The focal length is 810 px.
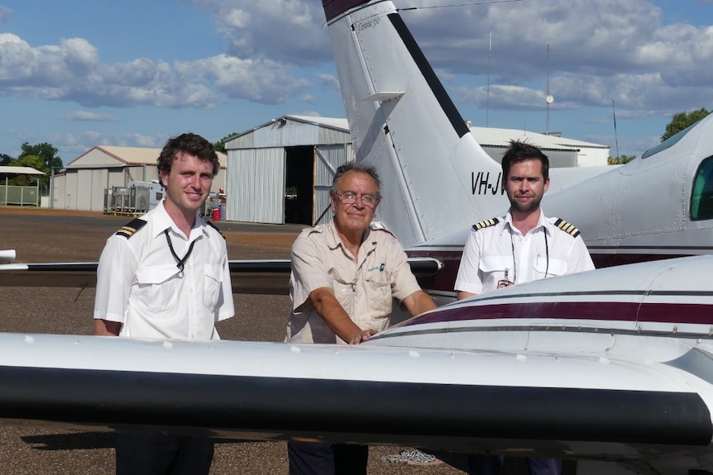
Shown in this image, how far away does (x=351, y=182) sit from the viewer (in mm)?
3576

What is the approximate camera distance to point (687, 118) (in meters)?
45.4

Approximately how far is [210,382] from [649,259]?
11.8 feet

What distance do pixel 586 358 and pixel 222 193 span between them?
53.7 meters

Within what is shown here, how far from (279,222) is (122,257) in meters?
40.5

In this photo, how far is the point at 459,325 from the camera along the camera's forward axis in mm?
3723

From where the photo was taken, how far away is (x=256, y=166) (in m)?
44.7

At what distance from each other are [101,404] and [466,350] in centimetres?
146

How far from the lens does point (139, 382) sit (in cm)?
232

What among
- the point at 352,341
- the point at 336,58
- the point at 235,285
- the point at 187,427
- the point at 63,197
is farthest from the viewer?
the point at 63,197

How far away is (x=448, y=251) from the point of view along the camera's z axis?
6762 millimetres

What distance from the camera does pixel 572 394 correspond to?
2.41 metres

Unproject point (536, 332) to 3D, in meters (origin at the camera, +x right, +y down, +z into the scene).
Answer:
(0.77, 0.41, 3.46)

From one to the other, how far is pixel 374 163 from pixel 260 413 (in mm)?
6084

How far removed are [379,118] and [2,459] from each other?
4.69 m

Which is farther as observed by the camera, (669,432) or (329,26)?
(329,26)

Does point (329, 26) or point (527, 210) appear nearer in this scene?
point (527, 210)

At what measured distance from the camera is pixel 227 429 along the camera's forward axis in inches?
91.9

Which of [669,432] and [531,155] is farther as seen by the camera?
[531,155]

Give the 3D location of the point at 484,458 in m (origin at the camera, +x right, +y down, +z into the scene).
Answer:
(0.57, 0.98, 3.58)

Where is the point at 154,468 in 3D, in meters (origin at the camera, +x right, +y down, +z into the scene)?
(-0.73, 0.83, 2.89)

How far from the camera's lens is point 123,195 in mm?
51250

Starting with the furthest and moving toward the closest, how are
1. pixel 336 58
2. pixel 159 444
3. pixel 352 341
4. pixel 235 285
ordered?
pixel 336 58
pixel 235 285
pixel 352 341
pixel 159 444
